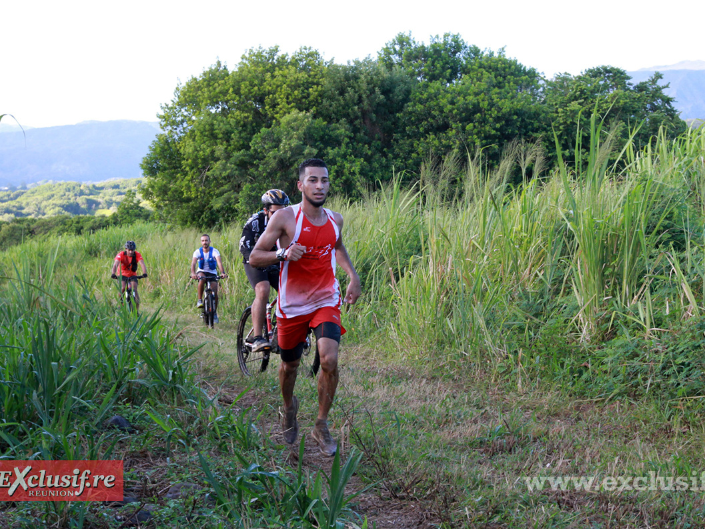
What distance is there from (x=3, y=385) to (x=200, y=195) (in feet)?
74.2

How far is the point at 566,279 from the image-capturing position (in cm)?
588

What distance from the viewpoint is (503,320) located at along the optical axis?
597 cm

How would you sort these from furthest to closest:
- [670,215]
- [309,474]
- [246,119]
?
[246,119] → [670,215] → [309,474]

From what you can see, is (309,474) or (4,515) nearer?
(4,515)

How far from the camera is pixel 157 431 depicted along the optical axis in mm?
3649

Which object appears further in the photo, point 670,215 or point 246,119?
point 246,119

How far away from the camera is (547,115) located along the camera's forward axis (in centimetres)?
2436

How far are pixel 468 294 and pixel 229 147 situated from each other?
1797 cm

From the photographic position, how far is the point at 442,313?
6626mm

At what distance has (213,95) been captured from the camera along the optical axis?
24022 millimetres

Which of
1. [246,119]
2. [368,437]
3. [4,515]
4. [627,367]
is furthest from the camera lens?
[246,119]

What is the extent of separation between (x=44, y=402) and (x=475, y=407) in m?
3.44

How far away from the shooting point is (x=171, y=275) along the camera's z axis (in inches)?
566

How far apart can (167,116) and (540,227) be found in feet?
79.3

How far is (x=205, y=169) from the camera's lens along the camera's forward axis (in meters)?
24.4

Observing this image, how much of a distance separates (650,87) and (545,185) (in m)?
21.1

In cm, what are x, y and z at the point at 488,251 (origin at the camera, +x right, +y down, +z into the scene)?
(164, -15, 669)

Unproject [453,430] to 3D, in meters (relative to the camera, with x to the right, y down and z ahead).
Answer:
(0.79, 1.30, 4.36)

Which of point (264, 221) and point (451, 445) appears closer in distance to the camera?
point (451, 445)

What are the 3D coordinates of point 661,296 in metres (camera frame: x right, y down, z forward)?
(2.81, 0.29, 5.01)

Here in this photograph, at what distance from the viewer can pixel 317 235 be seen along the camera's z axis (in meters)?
4.05

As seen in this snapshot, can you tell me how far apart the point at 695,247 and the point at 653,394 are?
54.9 inches
